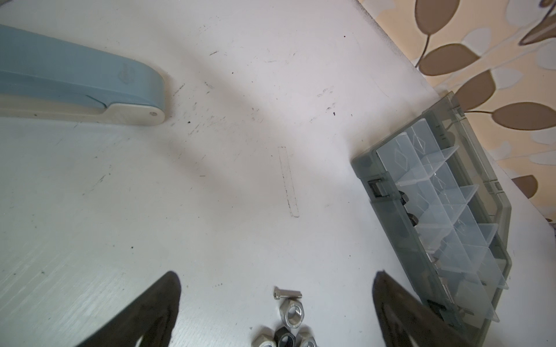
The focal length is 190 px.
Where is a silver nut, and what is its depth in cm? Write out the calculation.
Position in the image: (292, 313)
Opposite edges: (280, 315), (304, 312)
Span in pixels = sqrt((304 - 280)^2 + (315 - 312)^2) = 24 px
Real span: about 2.7 cm
Depth = focal length * real span / span in pixels = 190 * 2.7 / 24 = 21.4 cm
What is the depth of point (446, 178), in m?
0.32
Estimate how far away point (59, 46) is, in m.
0.14
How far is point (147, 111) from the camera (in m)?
0.18
